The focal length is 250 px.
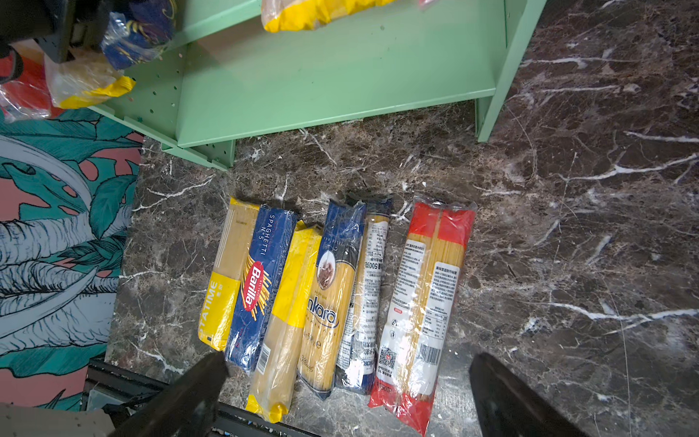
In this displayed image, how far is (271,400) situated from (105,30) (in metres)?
0.444

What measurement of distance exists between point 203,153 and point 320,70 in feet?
0.968

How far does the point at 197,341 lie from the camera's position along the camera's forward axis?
505 mm

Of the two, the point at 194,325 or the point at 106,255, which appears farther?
the point at 106,255

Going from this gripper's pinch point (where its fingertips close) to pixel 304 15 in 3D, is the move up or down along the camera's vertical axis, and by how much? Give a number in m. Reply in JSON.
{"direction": "up", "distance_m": 0.163}

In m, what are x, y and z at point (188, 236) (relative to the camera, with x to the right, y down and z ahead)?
(-0.362, 0.022, 0.561)

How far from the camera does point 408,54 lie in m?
0.295

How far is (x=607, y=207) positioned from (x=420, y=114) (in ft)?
0.897

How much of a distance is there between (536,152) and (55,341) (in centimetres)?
101.9

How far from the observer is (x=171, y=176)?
61.3 centimetres

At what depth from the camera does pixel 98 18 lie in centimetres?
16.9

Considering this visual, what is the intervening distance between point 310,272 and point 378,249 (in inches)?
4.59

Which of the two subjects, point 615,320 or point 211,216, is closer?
point 615,320

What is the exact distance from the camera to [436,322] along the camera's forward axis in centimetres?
32.6

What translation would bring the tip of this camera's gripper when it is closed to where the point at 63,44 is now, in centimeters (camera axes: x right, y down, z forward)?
(-19.9, -17.2, 8.0)

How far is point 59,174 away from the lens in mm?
567

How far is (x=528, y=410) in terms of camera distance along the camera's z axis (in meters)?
0.063

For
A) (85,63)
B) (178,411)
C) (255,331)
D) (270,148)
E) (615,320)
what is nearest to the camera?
(178,411)

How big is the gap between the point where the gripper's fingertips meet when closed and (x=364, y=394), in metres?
0.311

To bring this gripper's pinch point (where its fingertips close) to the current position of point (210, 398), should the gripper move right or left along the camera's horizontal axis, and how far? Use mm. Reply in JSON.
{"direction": "left", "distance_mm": 46}

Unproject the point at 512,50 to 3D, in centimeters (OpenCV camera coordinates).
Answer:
(14.1, -14.0, 20.8)

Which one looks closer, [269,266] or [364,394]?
[364,394]

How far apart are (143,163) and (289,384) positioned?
0.666m

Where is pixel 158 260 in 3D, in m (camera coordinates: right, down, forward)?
(-0.447, 0.077, 0.584)

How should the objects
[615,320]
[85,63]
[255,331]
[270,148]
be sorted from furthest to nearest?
1. [270,148]
2. [255,331]
3. [615,320]
4. [85,63]

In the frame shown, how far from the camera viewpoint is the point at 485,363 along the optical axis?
0.263 ft

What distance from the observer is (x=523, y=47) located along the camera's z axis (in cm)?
20.2
